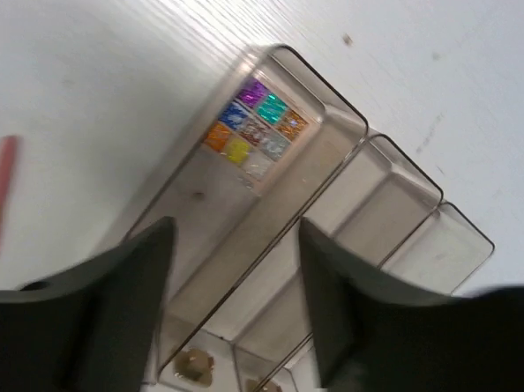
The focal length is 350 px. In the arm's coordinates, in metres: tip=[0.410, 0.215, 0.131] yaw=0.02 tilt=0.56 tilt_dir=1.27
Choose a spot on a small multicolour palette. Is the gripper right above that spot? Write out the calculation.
Small multicolour palette: at (254, 132)
Spot straight below the gripper: (212, 156)
Error right in the image ≈ 0.030 m
Error up in the image ≈ 0.017 m
Image right, in the arm's axes = (cos(yaw), sin(yaw)) = (cos(0.02), sin(0.02)) = (1.000, 0.020)
Image up, in the arm's axes = (-sin(yaw), cos(yaw)) = (-0.020, 1.000)
Move = error right × image right + error up × image up = 0.030 × (1.000, 0.020) + 0.017 × (-0.020, 1.000) = (0.030, 0.018) m
Goal = tip + move = (0.410, 0.215) + (0.030, 0.018) = (0.440, 0.233) m
Length of the move = √(0.030² + 0.018²) = 0.035 m
Lined up (within 0.02 m)? 0.035 ≥ 0.02, so no
